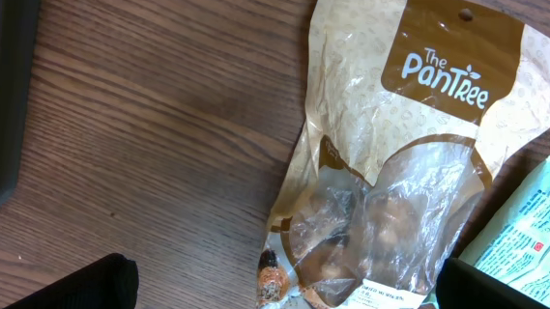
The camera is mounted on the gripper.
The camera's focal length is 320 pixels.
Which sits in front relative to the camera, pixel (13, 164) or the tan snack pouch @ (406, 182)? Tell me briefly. That would be the tan snack pouch @ (406, 182).
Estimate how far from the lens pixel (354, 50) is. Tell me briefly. Roughly 15.9 cm from the viewpoint.
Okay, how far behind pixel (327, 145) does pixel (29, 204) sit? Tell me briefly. Just about 4.5 cm.
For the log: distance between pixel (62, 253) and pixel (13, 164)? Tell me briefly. ~7.5 cm
